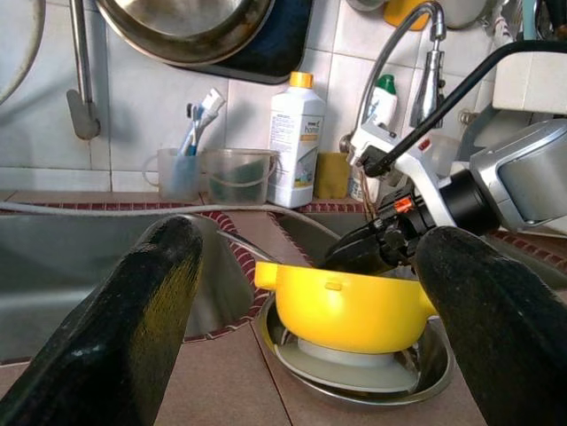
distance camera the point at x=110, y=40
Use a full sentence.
In this image, the depth of the point at x=110, y=40 is roughly 55.1 cm.

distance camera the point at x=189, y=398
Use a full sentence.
In this image, the depth of the point at x=189, y=398 is roughly 22.9 cm.

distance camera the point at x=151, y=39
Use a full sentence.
In this image, the depth of the point at x=151, y=39 is roughly 52.3 cm.

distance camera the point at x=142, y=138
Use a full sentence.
In this image, the depth of the point at x=142, y=138 is roughly 61.2 cm.

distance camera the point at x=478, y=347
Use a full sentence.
In this image, the depth of the point at x=478, y=347 is roughly 7.4 cm.

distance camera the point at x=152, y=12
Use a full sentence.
In this image, the depth of the point at x=152, y=12 is roughly 50.3 cm.

